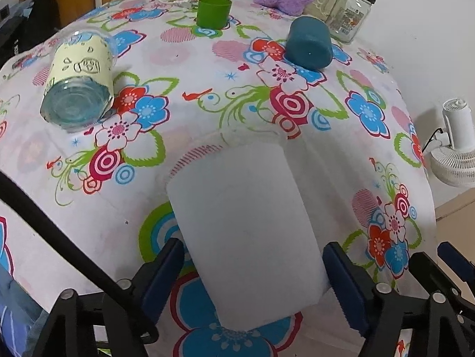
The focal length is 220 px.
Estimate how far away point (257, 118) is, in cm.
19.2
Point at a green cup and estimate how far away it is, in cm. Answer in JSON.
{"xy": [214, 12], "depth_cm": 23.8}
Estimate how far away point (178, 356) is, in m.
0.095
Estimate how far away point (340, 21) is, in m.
0.340
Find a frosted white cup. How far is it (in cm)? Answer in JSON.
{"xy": [246, 227], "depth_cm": 9.1}
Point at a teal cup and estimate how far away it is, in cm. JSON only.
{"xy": [309, 42], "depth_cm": 22.4}
